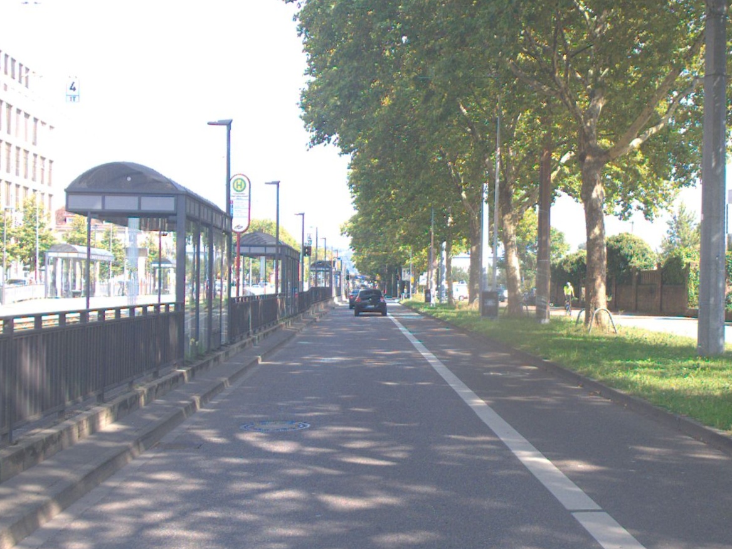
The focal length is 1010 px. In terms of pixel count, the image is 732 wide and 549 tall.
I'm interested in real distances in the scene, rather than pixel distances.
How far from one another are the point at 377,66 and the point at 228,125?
6.52 metres

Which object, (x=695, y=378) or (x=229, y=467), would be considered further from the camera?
(x=695, y=378)

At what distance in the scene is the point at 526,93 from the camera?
3351cm

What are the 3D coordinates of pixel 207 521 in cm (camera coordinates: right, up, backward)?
(-107, -158, -683)

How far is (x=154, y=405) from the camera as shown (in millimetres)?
12232

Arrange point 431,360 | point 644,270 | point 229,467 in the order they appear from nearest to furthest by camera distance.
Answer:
point 229,467 < point 431,360 < point 644,270

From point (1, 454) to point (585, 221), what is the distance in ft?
78.6

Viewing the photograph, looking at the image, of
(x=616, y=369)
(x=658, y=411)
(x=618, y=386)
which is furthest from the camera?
(x=616, y=369)

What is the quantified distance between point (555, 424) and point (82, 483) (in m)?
5.42

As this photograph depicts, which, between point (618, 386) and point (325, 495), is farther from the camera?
point (618, 386)

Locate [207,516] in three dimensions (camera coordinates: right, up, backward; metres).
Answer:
(-1.08, -1.57, -6.93)

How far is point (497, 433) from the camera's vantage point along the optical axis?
412 inches

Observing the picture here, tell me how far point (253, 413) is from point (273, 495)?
5.13 m

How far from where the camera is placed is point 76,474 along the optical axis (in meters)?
7.87

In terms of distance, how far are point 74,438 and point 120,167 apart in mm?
7440

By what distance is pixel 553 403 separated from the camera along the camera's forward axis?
12977 millimetres

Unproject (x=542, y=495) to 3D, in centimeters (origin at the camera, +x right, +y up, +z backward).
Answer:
(130, -155, -739)

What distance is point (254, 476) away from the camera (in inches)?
330

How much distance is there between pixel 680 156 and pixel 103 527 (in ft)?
111

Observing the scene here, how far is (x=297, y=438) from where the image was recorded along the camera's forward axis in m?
10.5

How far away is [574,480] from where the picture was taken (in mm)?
8026

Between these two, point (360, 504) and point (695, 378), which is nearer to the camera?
point (360, 504)

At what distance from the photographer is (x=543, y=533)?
250 inches
